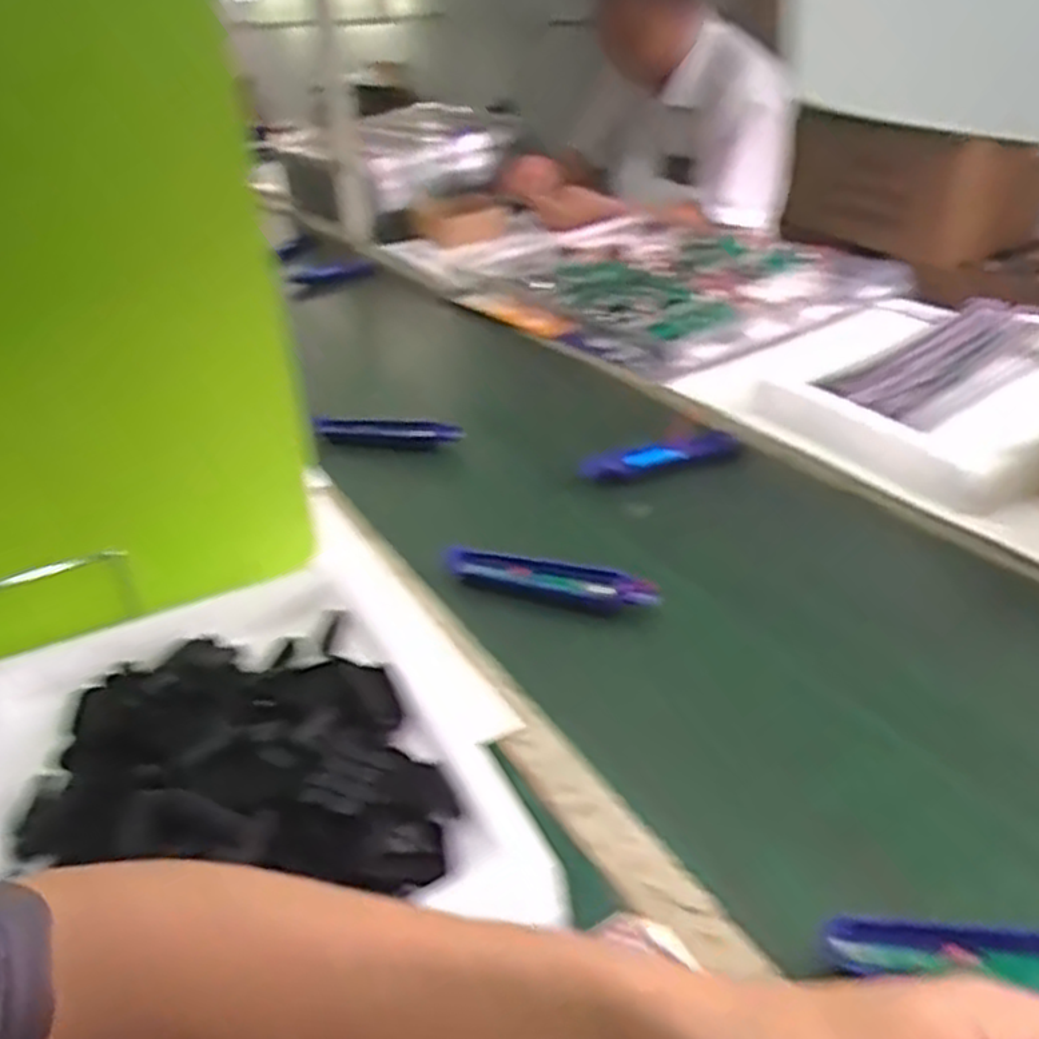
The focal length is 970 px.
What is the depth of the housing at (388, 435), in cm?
107.1
